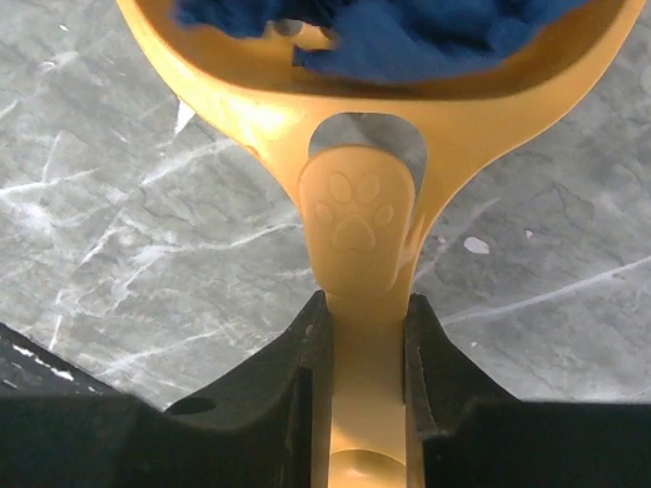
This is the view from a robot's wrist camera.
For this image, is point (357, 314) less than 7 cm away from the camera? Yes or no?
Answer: no
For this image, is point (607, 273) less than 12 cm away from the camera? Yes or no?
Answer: no
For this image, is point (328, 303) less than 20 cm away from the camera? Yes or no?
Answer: yes
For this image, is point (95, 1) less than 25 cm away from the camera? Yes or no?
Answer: yes
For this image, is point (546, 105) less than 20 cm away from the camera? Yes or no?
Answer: yes
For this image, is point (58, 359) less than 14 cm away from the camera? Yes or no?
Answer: no
